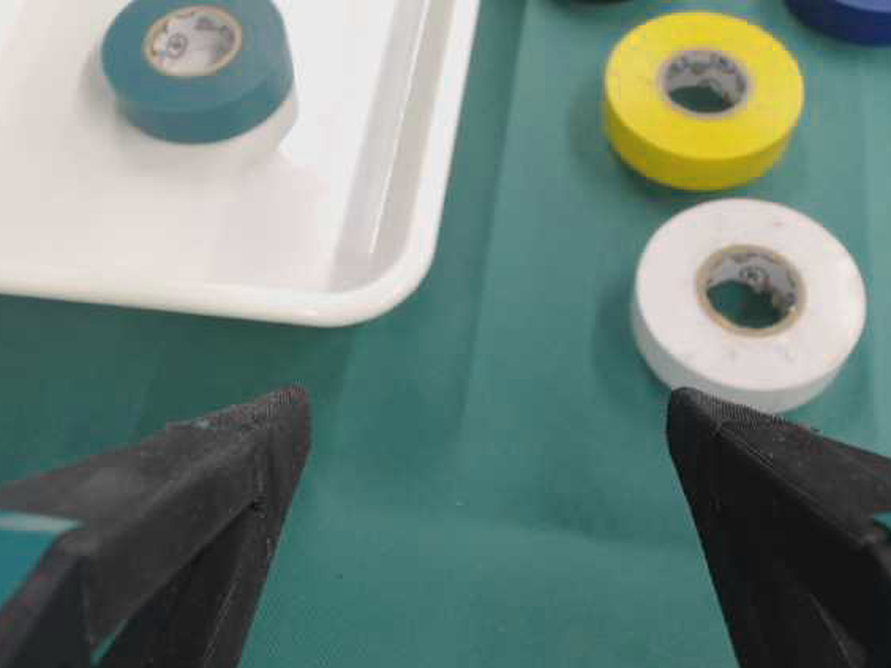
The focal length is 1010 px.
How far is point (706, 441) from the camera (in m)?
0.142
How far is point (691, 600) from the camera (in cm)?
31.0
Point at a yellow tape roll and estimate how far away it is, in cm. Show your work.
Position in the image: (678, 56)
Edges: (605, 101), (803, 101)
Apparent span = 803 − 605 = 198 px
Real span ≈ 7.5 cm
Distance = focal length × real span / apparent span = 1010 × 7.5 / 198 = 38.3 cm
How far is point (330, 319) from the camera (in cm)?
30.9
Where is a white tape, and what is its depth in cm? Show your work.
Position in the image: (766, 245)
Edges: (639, 273), (862, 331)
Apparent span = √((862 − 639)² + (331 − 273)²) = 230 px
Real span ≈ 7.6 cm
Distance = focal length × real span / apparent span = 1010 × 7.6 / 230 = 33.4 cm
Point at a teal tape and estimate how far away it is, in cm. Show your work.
Position in the image: (176, 103)
Edges: (105, 71), (293, 71)
Apparent span = 293 − 105 = 188 px
Real span ≈ 7.1 cm
Distance = focal length × real span / apparent span = 1010 × 7.1 / 188 = 38.1 cm
